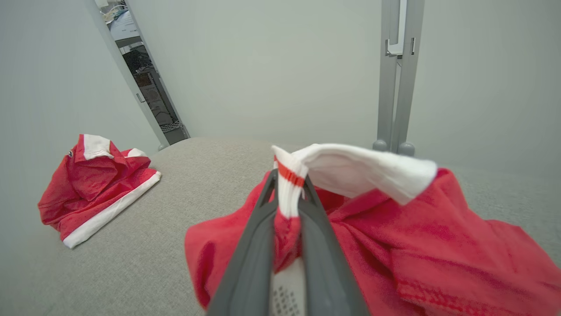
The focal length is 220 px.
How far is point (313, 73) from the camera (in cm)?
62.2
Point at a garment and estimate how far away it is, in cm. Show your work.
Position in the image: (104, 176)
Opposite edges: (66, 155), (116, 215)
Size in the image = √((116 - 66)² + (215 - 155)²) = 78 px
True size ≈ 12.4 cm
Depth = focal length · true size / size in the image = 220 · 12.4 / 78 = 35.0 cm
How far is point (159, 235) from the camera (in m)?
0.29
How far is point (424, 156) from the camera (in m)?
0.58
